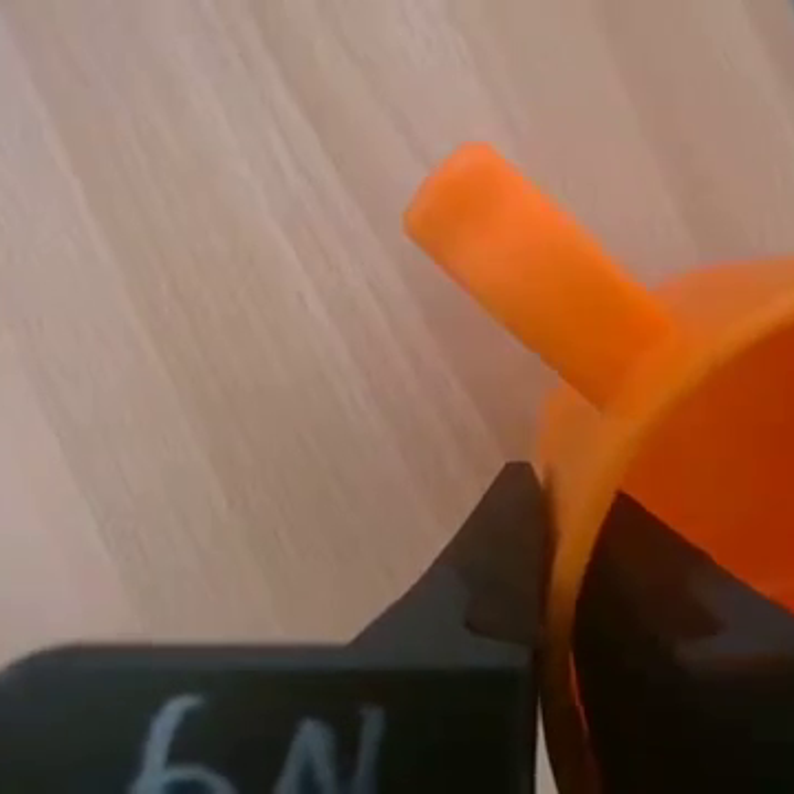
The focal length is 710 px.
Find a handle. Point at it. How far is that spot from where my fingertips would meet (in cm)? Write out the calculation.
Where the fingertips would meet: at (540, 521), depth ≈ 10.9 cm
Handle: at (526, 261), depth ≈ 8.5 cm
Forward = object depth - fingertip depth = 8.5 - 10.9 = -2.4 cm
Right of the fingertips ≈ -0.4 cm
Down from the fingertips ≈ -3.5 cm
Distance = sqrt(forward^2 + right^2 + down^2) = sqrt((-2.4)^2 + (-0.4)^2 + (-3.5)^2) = 4.3 cm
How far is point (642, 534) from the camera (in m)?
0.081
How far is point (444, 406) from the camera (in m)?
0.151
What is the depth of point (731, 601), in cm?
6.7
